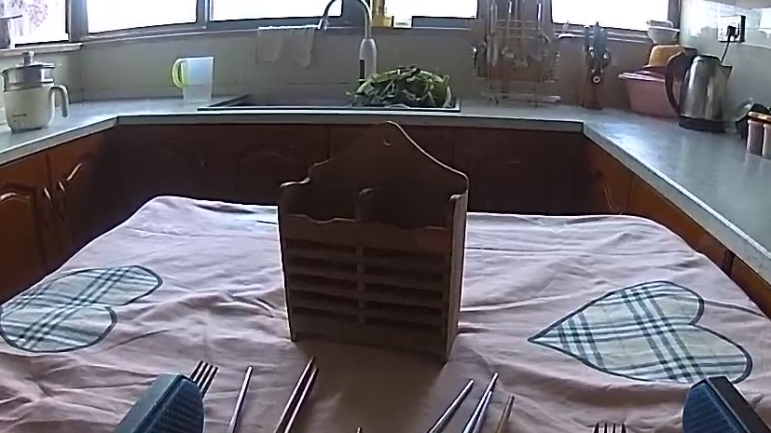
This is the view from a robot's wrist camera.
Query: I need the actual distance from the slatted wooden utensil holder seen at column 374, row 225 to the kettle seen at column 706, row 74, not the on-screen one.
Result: 1.41 m
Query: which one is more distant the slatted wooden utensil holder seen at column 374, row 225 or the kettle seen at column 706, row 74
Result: the kettle
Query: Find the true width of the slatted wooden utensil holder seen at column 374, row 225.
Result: 0.15 m
